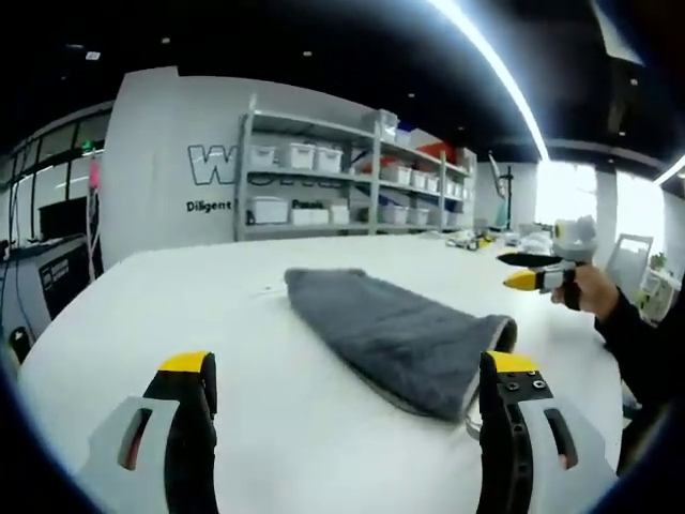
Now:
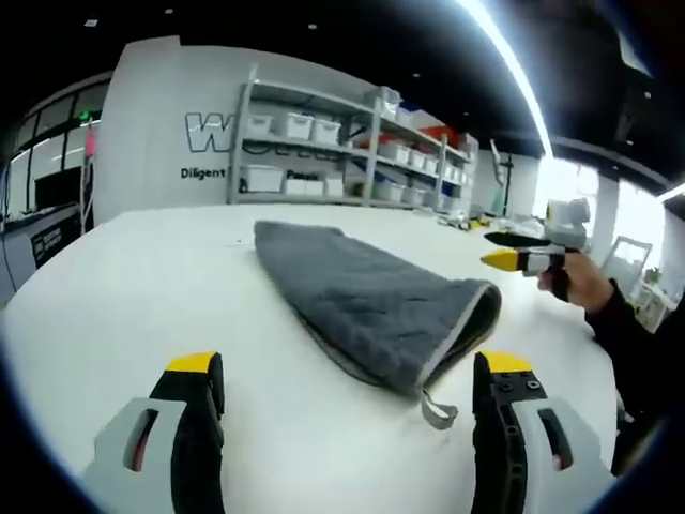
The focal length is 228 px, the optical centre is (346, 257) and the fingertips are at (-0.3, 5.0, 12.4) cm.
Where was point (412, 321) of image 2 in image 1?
[447, 362]
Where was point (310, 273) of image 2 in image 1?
[347, 323]
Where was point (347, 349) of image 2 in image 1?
[400, 391]
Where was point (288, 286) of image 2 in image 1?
[329, 338]
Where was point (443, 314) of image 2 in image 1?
[472, 351]
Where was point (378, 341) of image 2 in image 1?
[423, 381]
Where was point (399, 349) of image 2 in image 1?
[442, 386]
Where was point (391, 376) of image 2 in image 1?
[437, 408]
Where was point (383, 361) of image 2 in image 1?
[431, 397]
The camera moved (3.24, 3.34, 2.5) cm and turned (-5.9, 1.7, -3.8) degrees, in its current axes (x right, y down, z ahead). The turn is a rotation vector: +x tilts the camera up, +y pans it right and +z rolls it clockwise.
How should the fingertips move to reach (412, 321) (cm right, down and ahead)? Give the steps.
In image 1: (447, 362)
Lens distortion: too large to triangulate
Depth ≈ 17.2 cm
Right of the camera ≈ 5.3 cm
Down from the camera ≈ 5.2 cm
Offset = (right, down, depth) - fingertips = (5.3, 5.2, 17.2) - (-0.3, 5.0, 12.4) = (5.6, 0.2, 4.8) cm
Between the fingers? no
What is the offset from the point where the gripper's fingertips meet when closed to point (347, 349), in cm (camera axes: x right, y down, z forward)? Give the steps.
In image 1: (400, 391)
Lens distortion: too large to triangulate
Depth ≈ 15.7 cm
Right of the camera ≈ 0.0 cm
Down from the camera ≈ 6.7 cm
Offset = (right, down, depth) - fingertips = (0.0, 6.7, 15.7) - (-0.3, 5.0, 12.4) = (0.3, 1.7, 3.3) cm
Between the fingers? no
